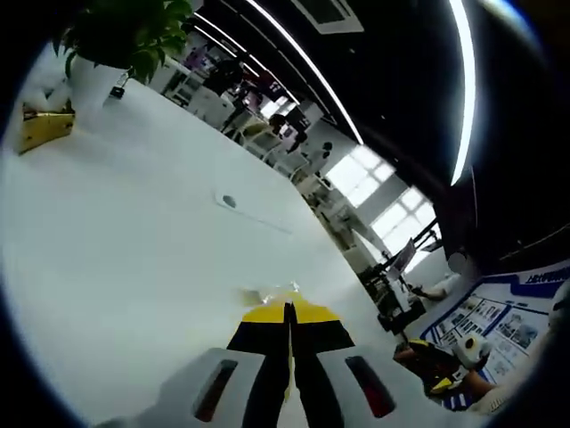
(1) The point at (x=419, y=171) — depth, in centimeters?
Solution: 354 cm
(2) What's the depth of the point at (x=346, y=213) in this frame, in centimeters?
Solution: 519 cm
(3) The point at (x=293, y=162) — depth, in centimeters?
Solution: 318 cm
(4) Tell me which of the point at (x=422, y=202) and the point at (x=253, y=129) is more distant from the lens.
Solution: the point at (x=422, y=202)
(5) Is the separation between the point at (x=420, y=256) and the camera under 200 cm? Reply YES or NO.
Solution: NO
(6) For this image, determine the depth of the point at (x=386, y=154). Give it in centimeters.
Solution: 509 cm
